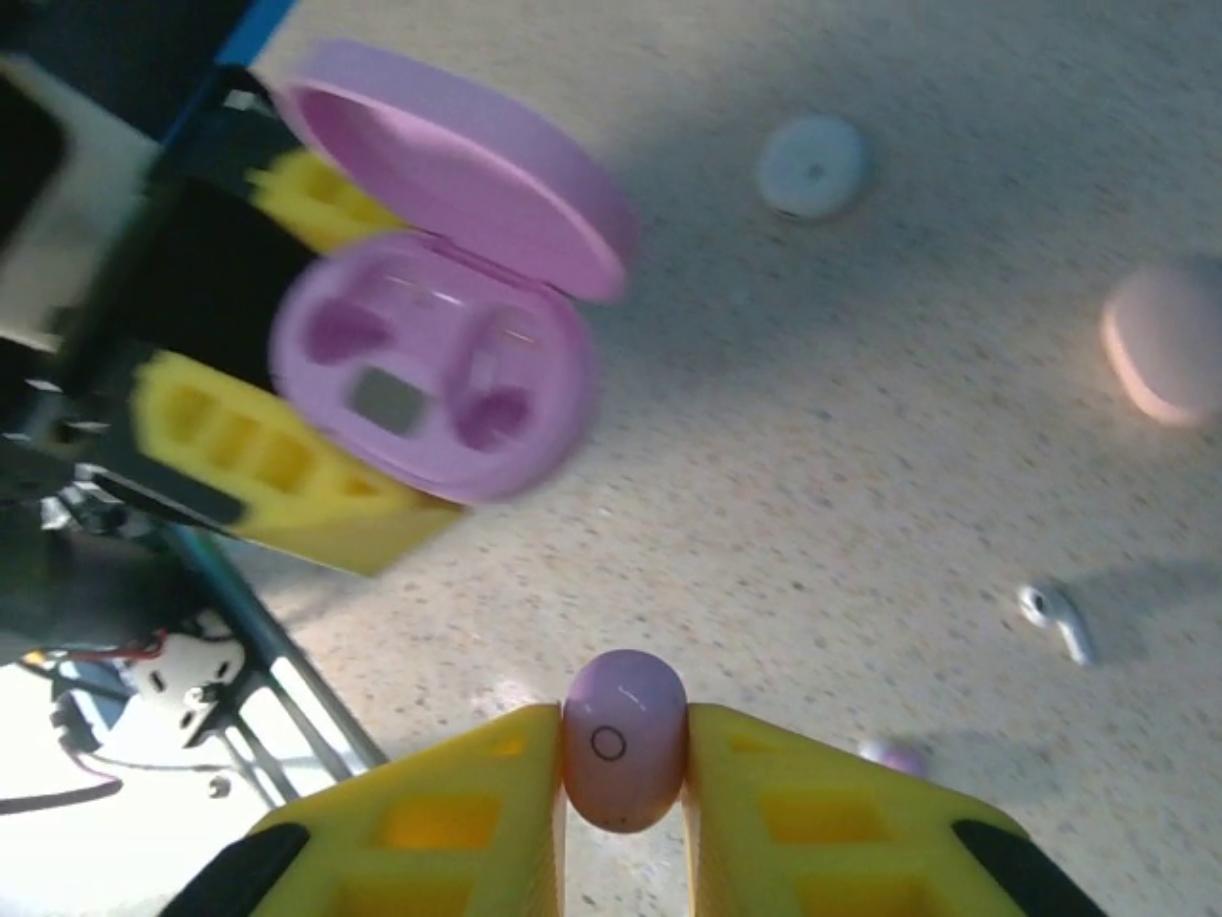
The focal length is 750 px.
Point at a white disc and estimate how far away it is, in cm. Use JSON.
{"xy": [812, 163], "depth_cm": 33.4}
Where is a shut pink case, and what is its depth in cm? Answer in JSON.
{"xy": [1169, 341], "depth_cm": 25.7}
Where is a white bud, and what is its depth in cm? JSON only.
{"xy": [1056, 621], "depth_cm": 26.7}
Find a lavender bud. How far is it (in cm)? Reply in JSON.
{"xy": [625, 742], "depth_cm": 8.3}
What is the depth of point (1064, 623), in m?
0.264
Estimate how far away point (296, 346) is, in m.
0.129
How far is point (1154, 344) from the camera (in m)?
0.259
